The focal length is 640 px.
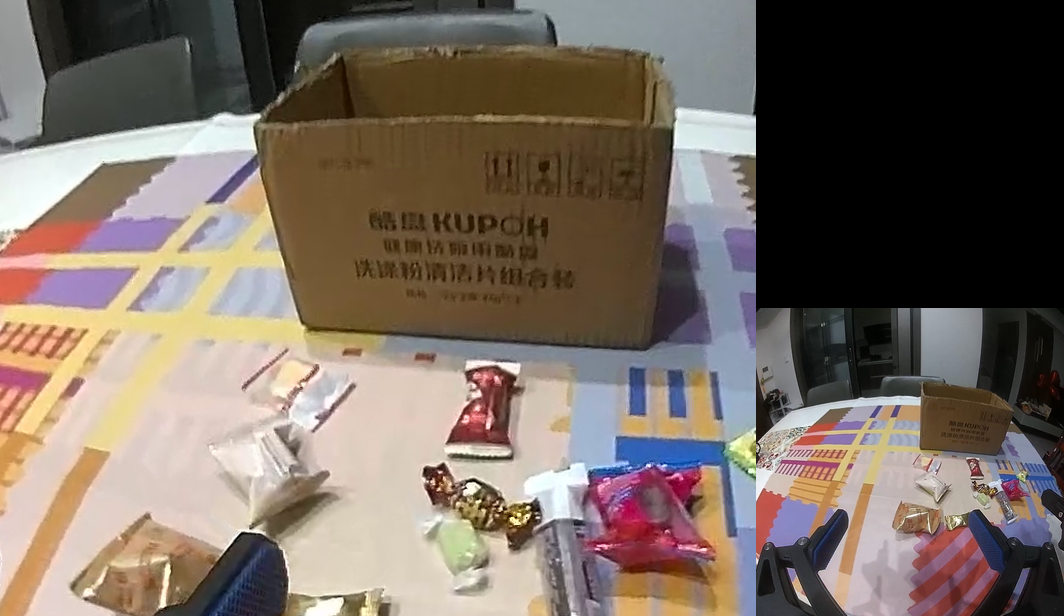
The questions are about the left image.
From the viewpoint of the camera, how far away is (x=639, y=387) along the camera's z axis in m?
0.34

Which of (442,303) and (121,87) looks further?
(121,87)

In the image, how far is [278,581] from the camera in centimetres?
10.7

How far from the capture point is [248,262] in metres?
0.53

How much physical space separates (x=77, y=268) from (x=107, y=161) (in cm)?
33.0

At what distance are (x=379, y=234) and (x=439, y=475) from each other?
0.14 metres

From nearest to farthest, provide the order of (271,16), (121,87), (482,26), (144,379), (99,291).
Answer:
(144,379)
(99,291)
(482,26)
(121,87)
(271,16)

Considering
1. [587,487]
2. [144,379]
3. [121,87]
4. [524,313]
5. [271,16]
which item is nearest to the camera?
[587,487]

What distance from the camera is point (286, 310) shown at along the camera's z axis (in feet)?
1.52

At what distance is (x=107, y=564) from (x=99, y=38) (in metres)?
2.06

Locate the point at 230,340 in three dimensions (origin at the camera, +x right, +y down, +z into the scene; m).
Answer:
(-0.107, 0.021, 0.447)

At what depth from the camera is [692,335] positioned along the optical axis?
14.36 inches

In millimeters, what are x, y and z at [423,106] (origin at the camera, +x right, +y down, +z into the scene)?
(29, -149, 457)

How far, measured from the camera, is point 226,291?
501 mm

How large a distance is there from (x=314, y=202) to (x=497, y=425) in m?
0.16

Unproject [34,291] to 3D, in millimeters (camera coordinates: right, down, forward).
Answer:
(-353, -22, 578)

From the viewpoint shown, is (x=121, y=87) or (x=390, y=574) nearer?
(x=390, y=574)

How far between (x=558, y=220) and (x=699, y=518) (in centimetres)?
16.9

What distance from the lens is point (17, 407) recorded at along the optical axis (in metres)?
0.44

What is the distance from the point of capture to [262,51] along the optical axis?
5.603 feet

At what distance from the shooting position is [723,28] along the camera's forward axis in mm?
1197

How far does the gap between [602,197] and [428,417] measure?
0.503ft
